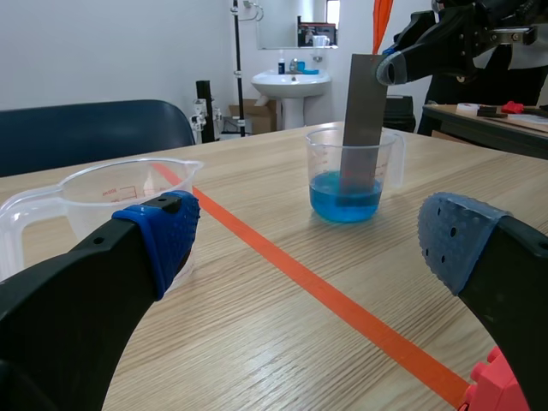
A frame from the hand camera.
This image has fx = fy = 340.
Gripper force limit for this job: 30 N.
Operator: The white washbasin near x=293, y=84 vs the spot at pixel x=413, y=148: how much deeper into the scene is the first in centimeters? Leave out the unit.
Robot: 180.3
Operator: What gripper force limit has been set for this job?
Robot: 30 N
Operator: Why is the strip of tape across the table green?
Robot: The strip across the table is orange, not green.
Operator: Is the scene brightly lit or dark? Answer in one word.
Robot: Bright
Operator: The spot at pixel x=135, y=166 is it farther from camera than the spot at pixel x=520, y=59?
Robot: nope
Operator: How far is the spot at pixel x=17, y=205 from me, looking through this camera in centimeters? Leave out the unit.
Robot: 20.9
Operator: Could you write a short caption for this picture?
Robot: A robot arm holds a flat grey tool in a clear jug of blue liquid on a wooden table.
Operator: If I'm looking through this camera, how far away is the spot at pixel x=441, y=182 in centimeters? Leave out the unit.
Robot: 47.8
